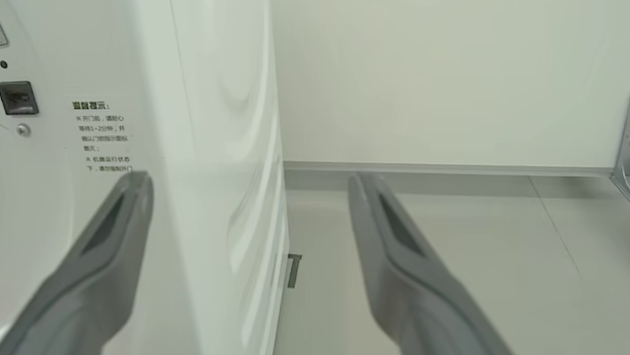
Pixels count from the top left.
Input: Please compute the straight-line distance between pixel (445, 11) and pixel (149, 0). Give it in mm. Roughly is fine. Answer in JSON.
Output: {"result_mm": 684}
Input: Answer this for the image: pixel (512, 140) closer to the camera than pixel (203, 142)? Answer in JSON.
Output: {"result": false}
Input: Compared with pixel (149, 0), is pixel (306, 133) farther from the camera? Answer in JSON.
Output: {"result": true}
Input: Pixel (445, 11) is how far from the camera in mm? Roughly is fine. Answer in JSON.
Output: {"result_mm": 854}
